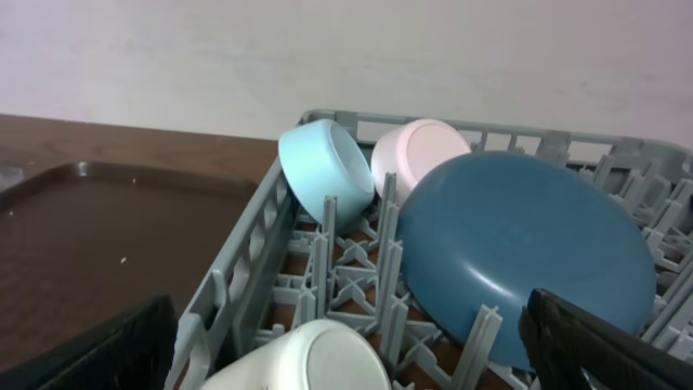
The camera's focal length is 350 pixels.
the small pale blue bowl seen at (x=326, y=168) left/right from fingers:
left: 1.7cm
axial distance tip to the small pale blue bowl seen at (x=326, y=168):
23.0cm
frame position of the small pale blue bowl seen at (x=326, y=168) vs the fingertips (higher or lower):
higher
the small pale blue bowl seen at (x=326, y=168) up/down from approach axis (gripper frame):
down: 4.2cm
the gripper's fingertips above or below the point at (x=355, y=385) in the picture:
above
